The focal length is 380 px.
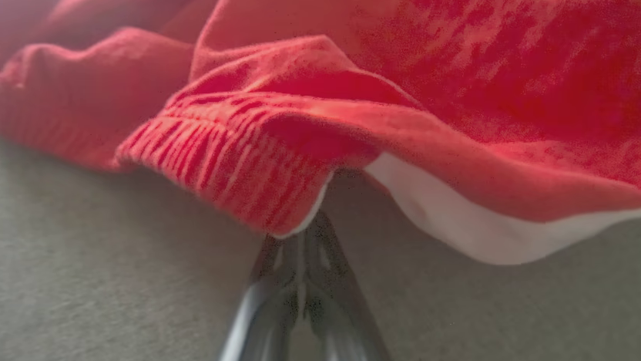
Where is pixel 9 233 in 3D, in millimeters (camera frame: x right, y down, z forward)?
(-100, 17, 114)

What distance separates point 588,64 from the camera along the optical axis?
0.415 ft

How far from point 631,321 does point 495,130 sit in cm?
7.3

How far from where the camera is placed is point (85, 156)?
0.422 feet

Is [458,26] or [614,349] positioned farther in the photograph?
[458,26]

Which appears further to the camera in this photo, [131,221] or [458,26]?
[458,26]

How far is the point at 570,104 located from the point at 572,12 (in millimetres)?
30

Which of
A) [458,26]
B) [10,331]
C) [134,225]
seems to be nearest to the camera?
[10,331]

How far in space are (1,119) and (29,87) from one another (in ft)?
0.059

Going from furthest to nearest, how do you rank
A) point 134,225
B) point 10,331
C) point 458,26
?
point 458,26
point 134,225
point 10,331

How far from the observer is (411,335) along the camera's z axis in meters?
0.111

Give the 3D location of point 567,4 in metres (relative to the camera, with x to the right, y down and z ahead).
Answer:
(0.083, -0.059, 0.126)

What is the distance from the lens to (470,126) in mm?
136

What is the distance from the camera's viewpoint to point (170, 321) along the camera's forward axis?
10.4cm

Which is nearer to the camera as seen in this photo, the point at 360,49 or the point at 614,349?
the point at 614,349

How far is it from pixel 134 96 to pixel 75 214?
0.149 feet

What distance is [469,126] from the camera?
136mm

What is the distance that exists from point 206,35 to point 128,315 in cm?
9.8

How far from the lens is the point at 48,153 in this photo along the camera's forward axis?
0.437 ft

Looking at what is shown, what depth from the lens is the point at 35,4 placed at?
0.148 meters

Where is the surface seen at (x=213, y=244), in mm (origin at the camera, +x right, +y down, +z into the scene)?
(-34, 20, 120)

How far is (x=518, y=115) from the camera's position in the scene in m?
0.135
